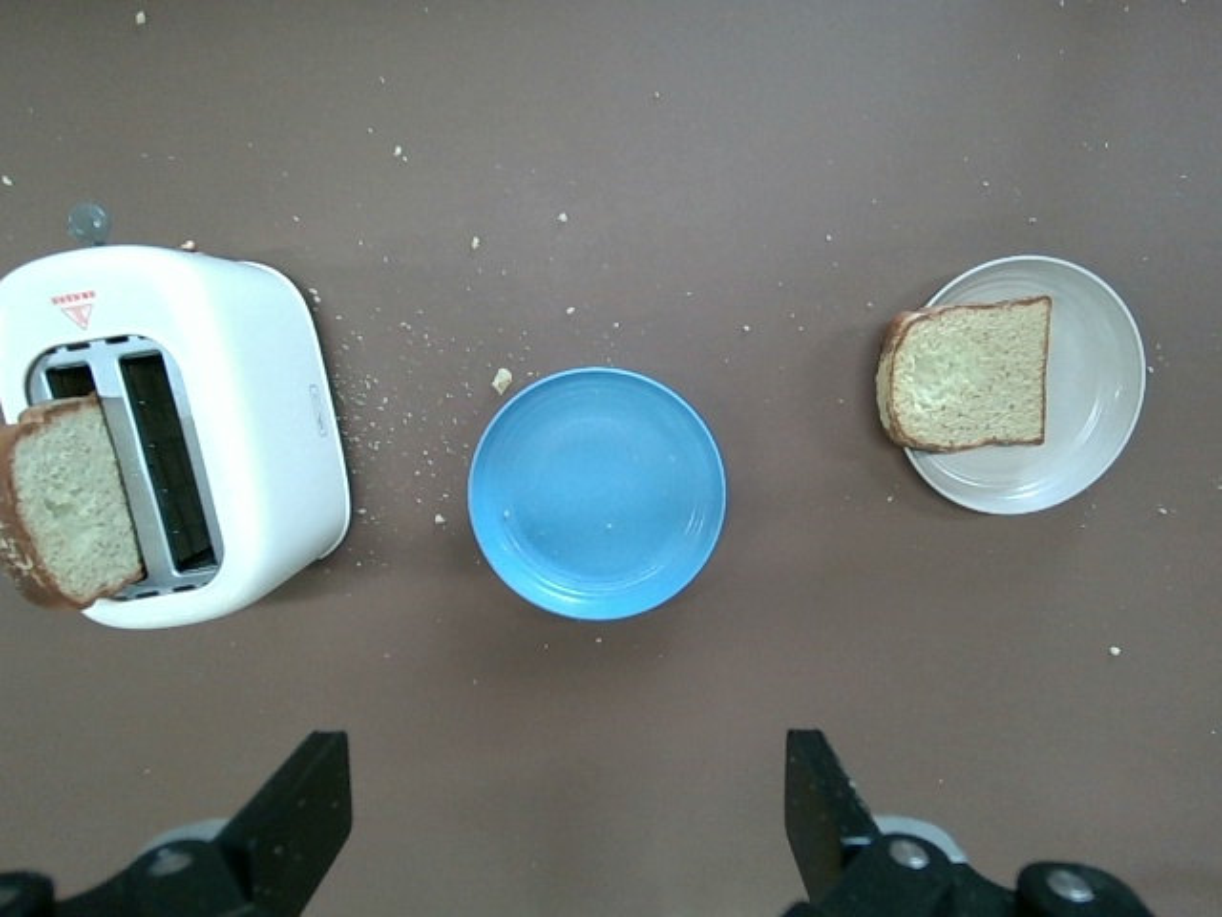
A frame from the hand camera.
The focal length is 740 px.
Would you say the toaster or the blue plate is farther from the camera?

The blue plate

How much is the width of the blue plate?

0.198 m

